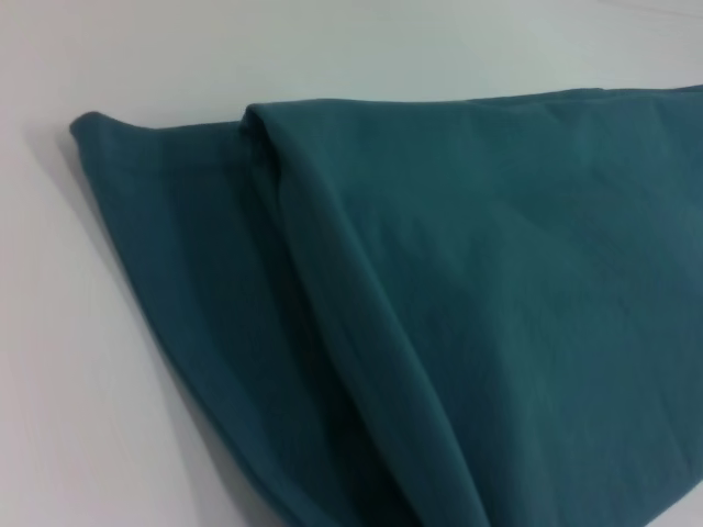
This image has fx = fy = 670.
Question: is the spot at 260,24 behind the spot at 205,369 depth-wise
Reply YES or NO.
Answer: YES

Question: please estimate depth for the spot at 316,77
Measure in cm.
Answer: Approx. 34.5 centimeters

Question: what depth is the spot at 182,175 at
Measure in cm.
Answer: Approx. 26.2 centimeters

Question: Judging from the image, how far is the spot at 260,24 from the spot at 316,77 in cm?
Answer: Approx. 4.1 centimeters

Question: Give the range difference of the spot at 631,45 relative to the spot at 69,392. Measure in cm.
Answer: Approx. 37.7 centimeters

